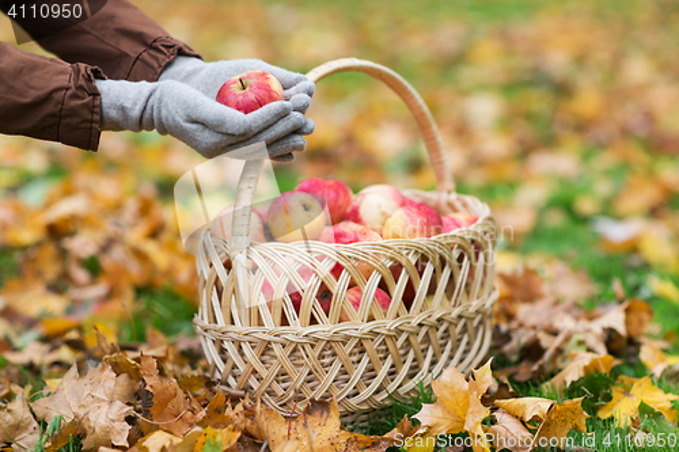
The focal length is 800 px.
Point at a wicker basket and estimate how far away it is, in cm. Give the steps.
Location: (374, 333)
Edges: (208, 357), (493, 238)
Span in the image = sqrt((493 - 208)^2 + (357 - 238)^2) = 309 px
Physical span: about 32.3 cm
Distance from the camera = focal length * physical span / span in the image = 800 * 32.3 / 309 = 83.6 cm
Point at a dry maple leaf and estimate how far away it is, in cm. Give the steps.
Location: (314, 430)
Edges: (255, 421), (393, 443)
Span in the image = sqrt((393 - 255)^2 + (443 - 421)^2) = 140 px
Physical span: about 13.5 cm
Distance from the camera = focal length * physical span / span in the image = 800 * 13.5 / 140 = 77.1 cm
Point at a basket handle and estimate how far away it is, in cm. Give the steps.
Location: (410, 103)
Edges: (340, 59), (454, 182)
Span in the image = sqrt((454 - 340)^2 + (182 - 59)^2) = 168 px
Physical span: about 21.2 cm
Distance from the camera = focal length * physical span / span in the image = 800 * 21.2 / 168 = 101.0 cm
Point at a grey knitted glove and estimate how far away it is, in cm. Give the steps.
Location: (197, 118)
Edges: (102, 99), (303, 126)
Span in the image = sqrt((303 - 102)^2 + (126 - 99)^2) = 203 px
Physical span: about 19.7 cm
Distance from the camera = focal length * physical span / span in the image = 800 * 19.7 / 203 = 77.6 cm
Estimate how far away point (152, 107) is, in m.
0.798
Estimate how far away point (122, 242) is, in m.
1.375
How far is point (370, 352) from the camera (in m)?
0.818
